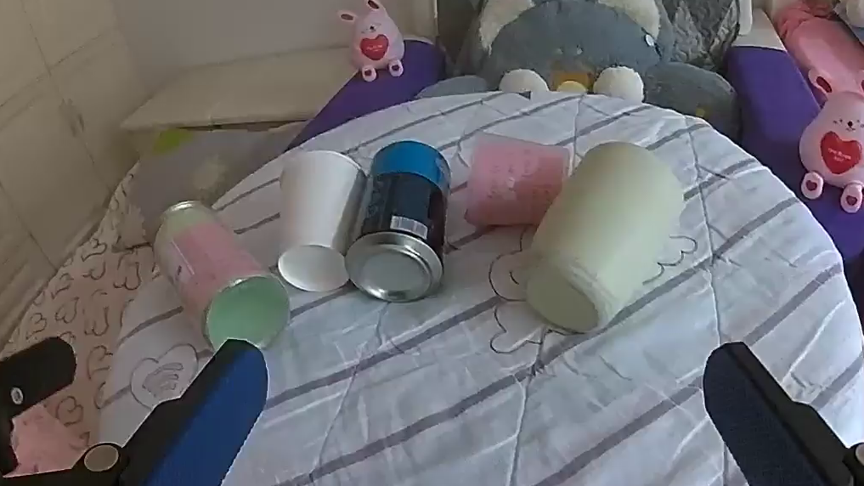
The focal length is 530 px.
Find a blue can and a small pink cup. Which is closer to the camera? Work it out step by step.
Blue can: at (395, 262), depth ≈ 32.1 cm
Small pink cup: at (517, 181), depth ≈ 35.5 cm
Depths: 32.1 < 35.5
Closer: blue can
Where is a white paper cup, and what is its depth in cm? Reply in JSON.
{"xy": [319, 185], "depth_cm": 36.3}
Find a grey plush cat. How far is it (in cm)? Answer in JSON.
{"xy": [607, 39], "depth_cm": 91.6}
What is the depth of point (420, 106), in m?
0.563
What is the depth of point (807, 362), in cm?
24.9
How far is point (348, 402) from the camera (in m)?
0.284
